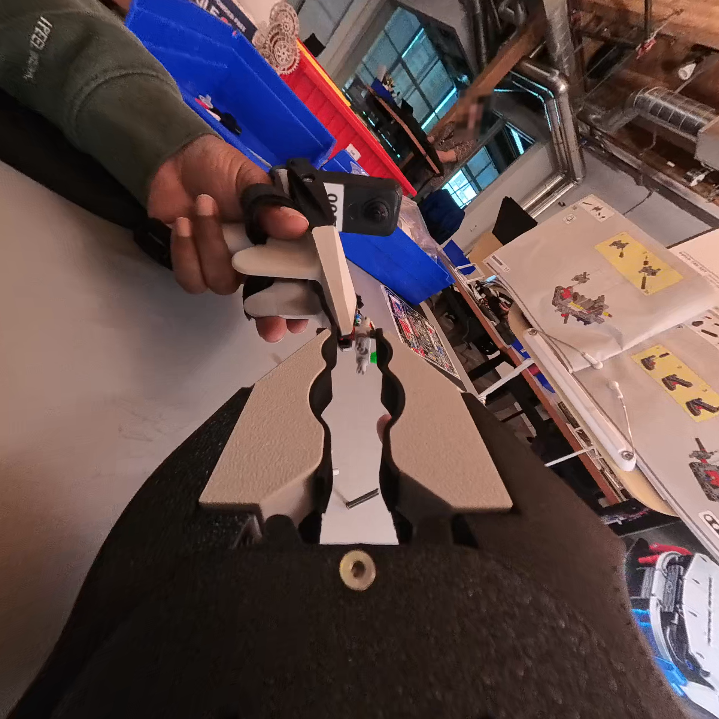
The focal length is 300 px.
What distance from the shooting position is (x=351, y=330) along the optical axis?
0.150 m

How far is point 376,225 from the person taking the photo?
266mm

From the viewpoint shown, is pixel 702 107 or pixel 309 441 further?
pixel 702 107

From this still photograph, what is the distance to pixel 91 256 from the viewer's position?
0.635 ft

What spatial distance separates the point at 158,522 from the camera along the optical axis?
6.0 cm

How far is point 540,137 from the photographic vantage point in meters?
4.306

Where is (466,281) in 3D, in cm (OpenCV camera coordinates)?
(75.4, -55.1, 212.9)

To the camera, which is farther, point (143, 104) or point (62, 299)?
point (143, 104)

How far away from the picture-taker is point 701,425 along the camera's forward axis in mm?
347

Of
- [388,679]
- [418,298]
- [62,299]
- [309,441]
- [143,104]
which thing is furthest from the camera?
[418,298]

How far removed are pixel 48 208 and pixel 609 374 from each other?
57.9 centimetres

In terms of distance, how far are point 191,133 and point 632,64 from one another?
5.361m

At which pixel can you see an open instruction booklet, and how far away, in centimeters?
(607, 280), 43.0 centimeters

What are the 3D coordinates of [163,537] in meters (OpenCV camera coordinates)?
(-0.037, 0.034, 0.058)

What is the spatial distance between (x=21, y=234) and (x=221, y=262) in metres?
0.107

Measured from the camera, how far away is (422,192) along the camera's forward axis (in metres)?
3.650

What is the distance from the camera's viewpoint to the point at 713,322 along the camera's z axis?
0.387 metres

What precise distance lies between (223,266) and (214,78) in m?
0.521
